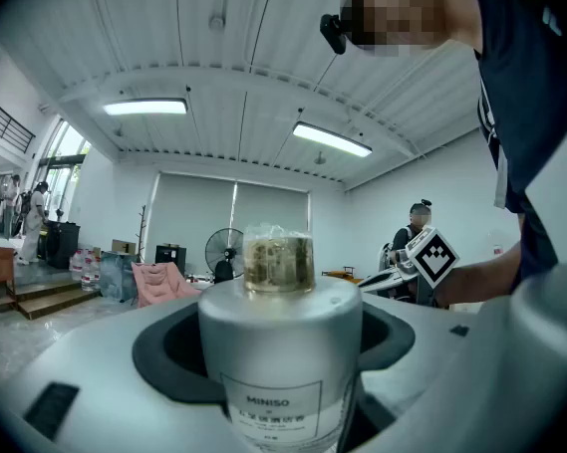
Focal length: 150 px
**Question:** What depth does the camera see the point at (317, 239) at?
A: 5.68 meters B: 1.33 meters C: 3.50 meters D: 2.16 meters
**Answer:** C

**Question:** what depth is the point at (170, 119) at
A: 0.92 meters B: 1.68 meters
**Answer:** B

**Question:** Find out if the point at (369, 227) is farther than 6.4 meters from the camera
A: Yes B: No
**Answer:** B

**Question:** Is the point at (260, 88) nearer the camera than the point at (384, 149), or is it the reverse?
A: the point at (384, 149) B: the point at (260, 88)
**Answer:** B

